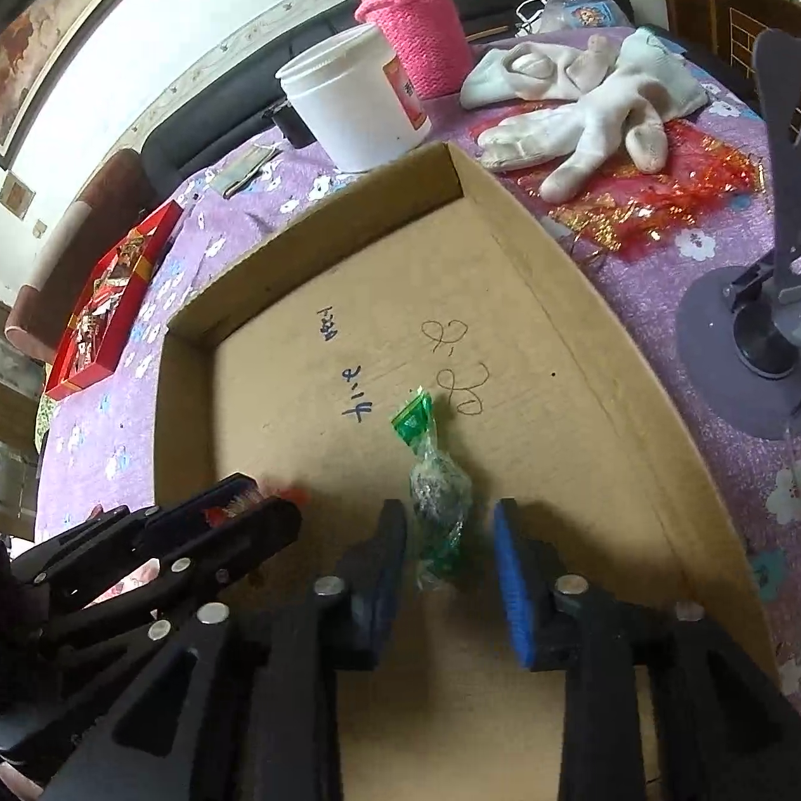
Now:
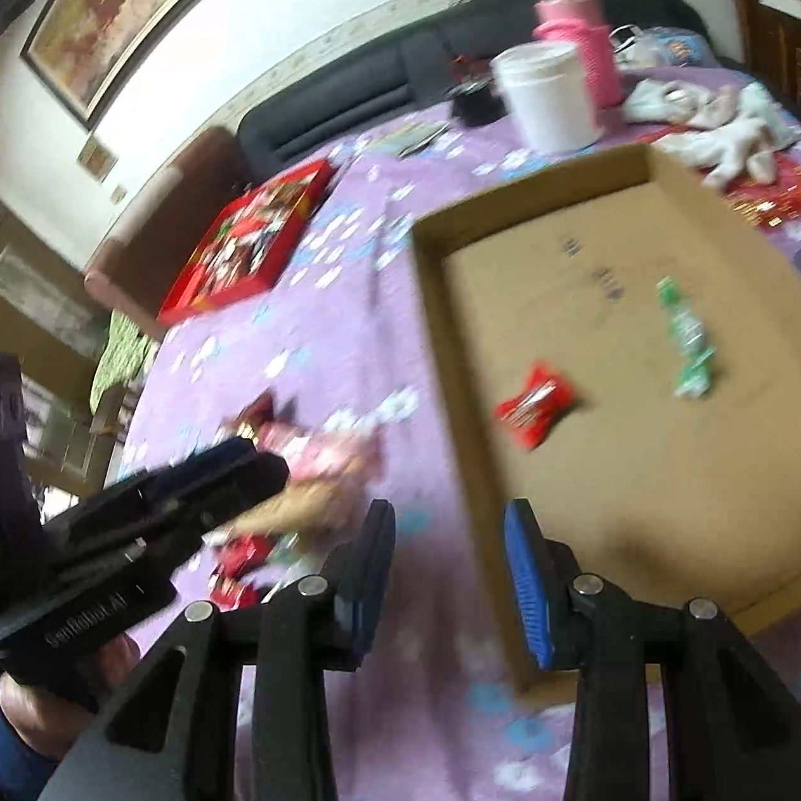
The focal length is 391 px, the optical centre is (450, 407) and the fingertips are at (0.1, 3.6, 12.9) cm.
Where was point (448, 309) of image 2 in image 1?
[209, 417]
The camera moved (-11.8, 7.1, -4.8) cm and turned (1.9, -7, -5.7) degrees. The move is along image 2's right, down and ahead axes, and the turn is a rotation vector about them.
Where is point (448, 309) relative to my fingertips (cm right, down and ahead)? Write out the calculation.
Match in image 1: (209, 417)
Lens distortion: too large to triangulate
Estimated depth ≈ 26.2 cm
Right of the camera ≈ -0.1 cm
Down from the camera ≈ -6.8 cm
From the fingertips = (right, down, depth) − fingertips = (-0.1, -6.8, 26.2) − (0.1, 3.6, 12.9) = (-0.2, -10.4, 13.3) cm
Would the fingertips close on that exact spot? no
